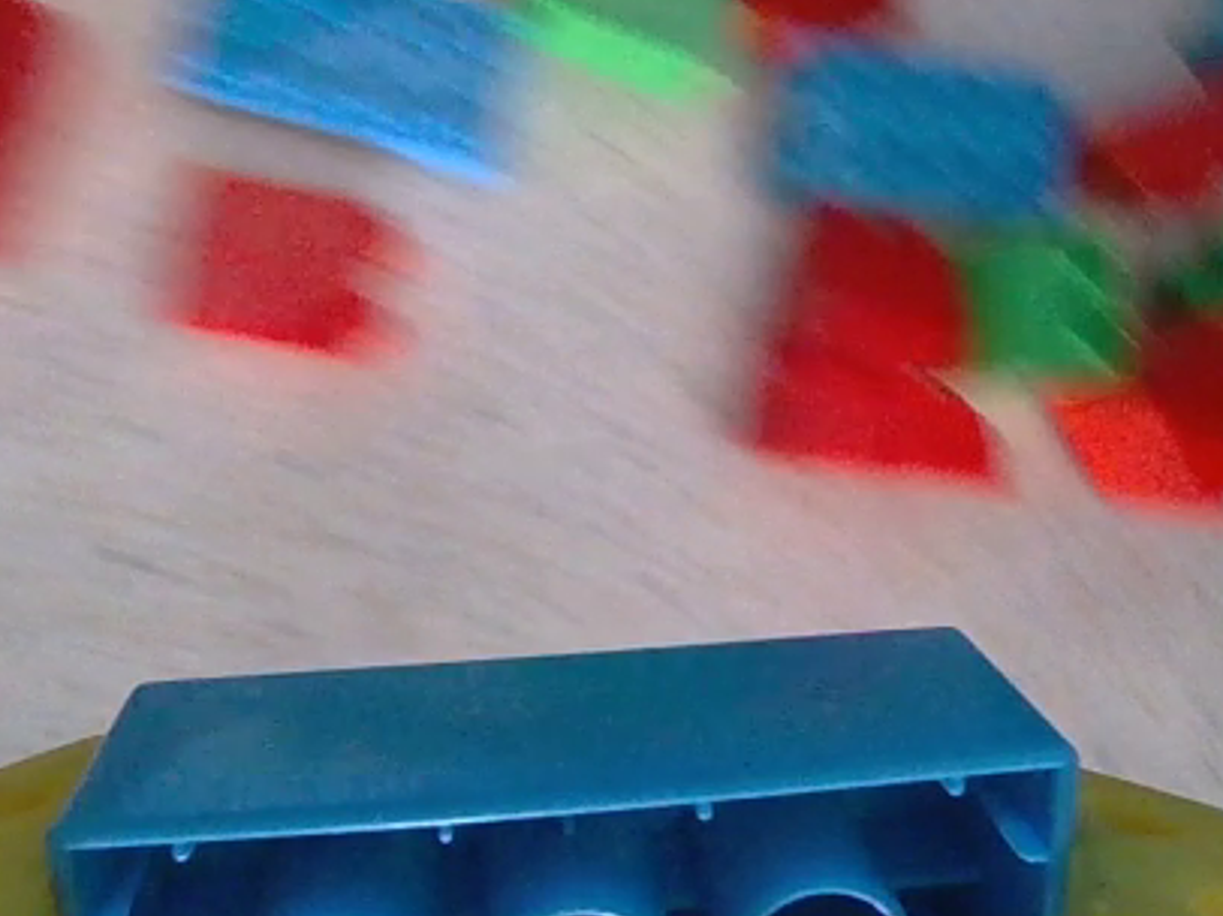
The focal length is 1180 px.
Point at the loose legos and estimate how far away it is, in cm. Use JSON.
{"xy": [896, 314], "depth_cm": 24.3}
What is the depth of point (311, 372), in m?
0.25
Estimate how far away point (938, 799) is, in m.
0.08
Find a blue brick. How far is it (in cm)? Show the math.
Position in the image: (564, 857)
Edge pixels: (52, 870), (1064, 870)
Span in pixels = 1064 - 52 = 1012 px
Actual span: about 6.3 cm
Depth = focal length * actual span / span in pixels = 1180 * 6.3 / 1012 = 7.3 cm
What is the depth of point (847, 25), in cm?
24.2
